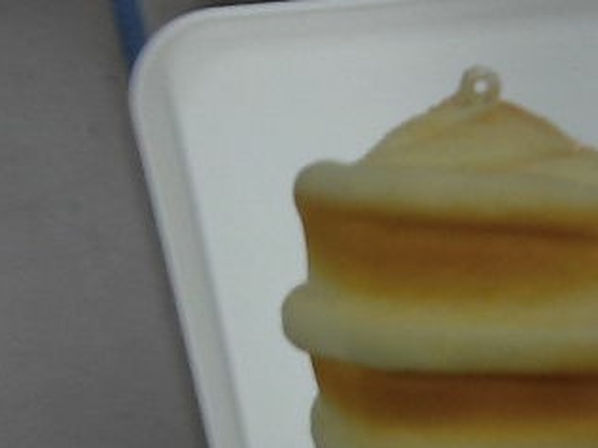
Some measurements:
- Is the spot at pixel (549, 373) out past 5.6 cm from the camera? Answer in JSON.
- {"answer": true}
